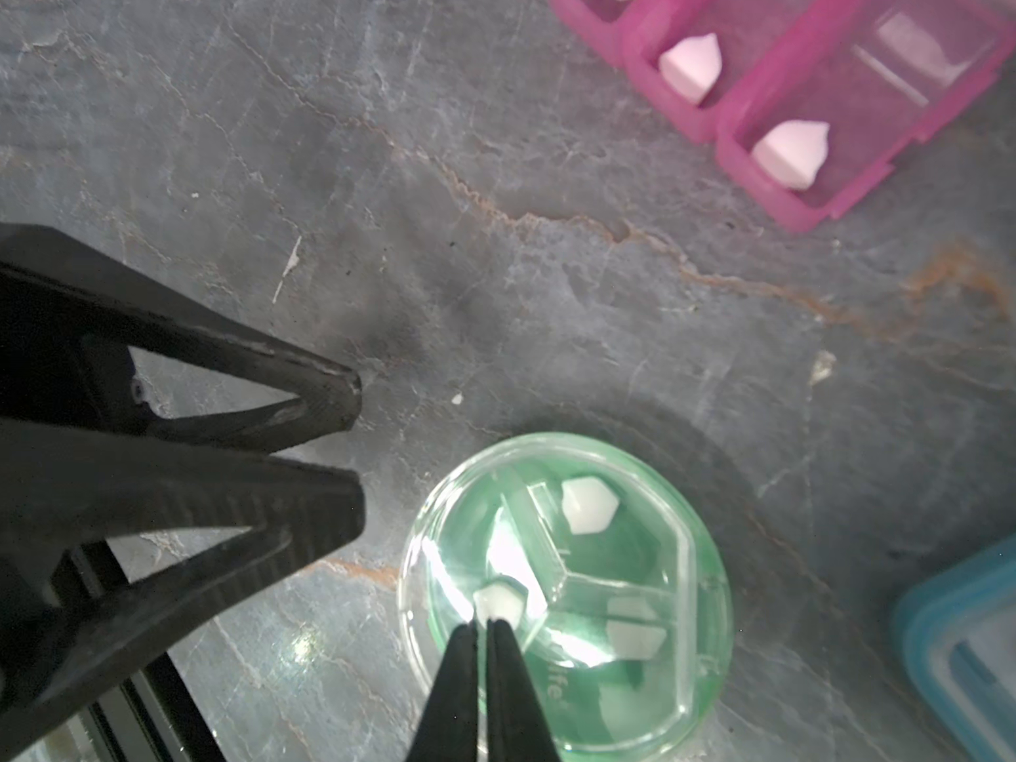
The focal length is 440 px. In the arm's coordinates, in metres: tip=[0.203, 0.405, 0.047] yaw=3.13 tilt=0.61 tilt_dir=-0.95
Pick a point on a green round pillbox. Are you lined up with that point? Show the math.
Green round pillbox: pixel (606, 545)
Going straight down, the gripper lands at: (509, 609)
Offset right in the image: about 0.024 m
Offset up in the image: about 0.017 m
Image right, in the arm's axes = (cos(yaw), sin(yaw)) = (cos(3.13), sin(3.13)) = (-1.000, 0.012)
Image up, in the arm's axes = (-sin(yaw), cos(yaw)) = (-0.012, -1.000)
Move = offset right * image right + offset up * image up = 0.024 * (-1.000, 0.012) + 0.017 * (-0.012, -1.000) = (-0.024, -0.017) m
Target = tip + move = (0.203, 0.405) + (-0.024, -0.017) = (0.179, 0.388) m
Distance to move = sqrt((-0.024)^2 + (-0.017)^2) = 0.029 m
Lined up (within 0.02 m)? 0.029 >= 0.02, so no
